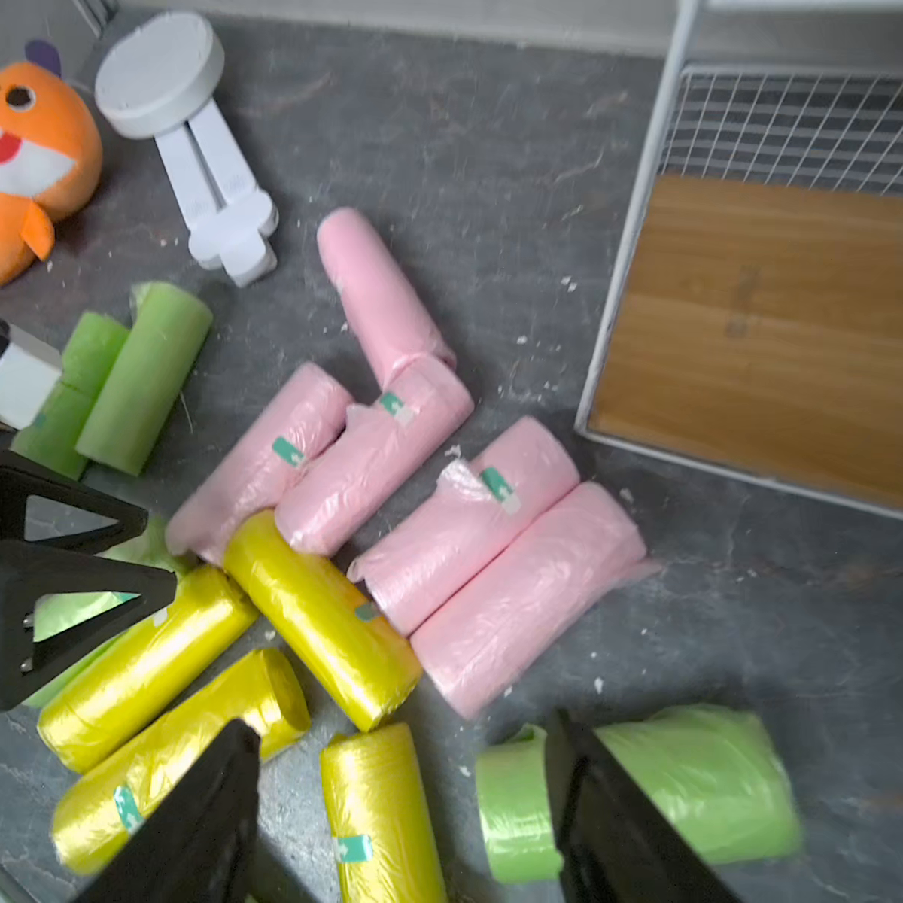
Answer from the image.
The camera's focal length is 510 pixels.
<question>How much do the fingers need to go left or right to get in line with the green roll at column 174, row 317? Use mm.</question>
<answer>179 mm to the left</answer>
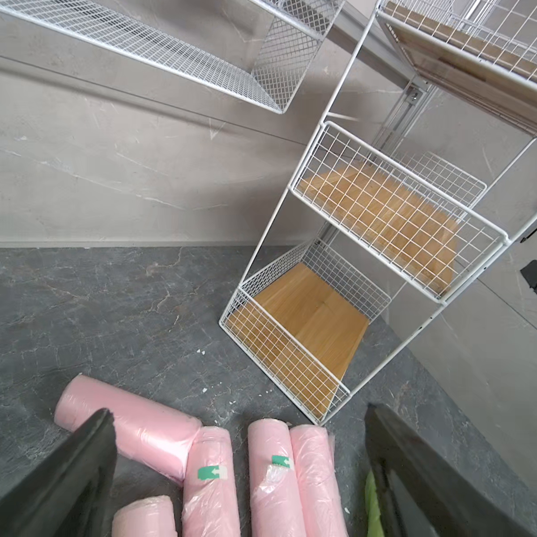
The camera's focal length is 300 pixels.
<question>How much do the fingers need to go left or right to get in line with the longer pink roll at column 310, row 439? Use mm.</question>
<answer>78 mm to the right</answer>
